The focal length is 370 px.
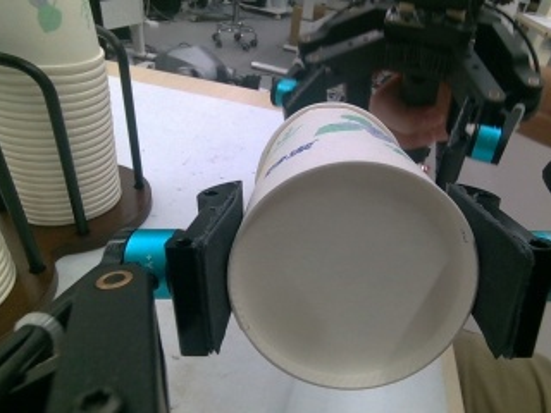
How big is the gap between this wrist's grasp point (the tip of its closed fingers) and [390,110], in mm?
156

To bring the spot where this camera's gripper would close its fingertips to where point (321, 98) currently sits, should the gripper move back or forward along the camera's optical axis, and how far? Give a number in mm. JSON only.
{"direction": "forward", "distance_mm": 90}

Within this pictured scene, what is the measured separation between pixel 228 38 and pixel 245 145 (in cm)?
329.4

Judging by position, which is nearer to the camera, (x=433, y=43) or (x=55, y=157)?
(x=433, y=43)

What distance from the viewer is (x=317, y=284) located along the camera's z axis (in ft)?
0.267

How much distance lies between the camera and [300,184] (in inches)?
2.98

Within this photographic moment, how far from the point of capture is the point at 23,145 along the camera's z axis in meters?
0.231

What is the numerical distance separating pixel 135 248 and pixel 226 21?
4.047 meters

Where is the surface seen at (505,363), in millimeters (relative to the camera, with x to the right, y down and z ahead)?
(215, 148, 330)

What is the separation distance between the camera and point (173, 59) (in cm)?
194.8

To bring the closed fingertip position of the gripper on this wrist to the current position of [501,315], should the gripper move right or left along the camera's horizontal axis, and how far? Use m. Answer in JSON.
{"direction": "right", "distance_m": 0.027}

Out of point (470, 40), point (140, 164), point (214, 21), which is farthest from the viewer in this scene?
point (214, 21)

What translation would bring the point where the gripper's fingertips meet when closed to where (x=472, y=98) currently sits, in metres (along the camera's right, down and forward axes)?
(0.071, -0.056, 0.054)

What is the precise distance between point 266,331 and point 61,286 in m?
0.207

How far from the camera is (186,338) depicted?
8.1 centimetres

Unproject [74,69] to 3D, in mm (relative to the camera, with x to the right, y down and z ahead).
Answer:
(-113, -78, 221)

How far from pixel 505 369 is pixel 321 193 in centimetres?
35.7

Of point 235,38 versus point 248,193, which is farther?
point 235,38

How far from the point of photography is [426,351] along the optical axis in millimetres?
81

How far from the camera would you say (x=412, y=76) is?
215 mm

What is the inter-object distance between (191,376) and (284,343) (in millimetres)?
140

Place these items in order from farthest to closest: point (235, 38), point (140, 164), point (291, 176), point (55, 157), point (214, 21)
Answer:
point (214, 21) → point (235, 38) → point (140, 164) → point (55, 157) → point (291, 176)

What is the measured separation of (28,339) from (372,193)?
0.066 meters

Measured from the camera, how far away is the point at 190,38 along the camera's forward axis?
3161mm

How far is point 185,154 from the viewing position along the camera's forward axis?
0.399 metres

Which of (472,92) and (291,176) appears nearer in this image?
(291,176)

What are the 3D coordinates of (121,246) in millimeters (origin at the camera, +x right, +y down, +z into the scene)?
(-34, 9, 87)
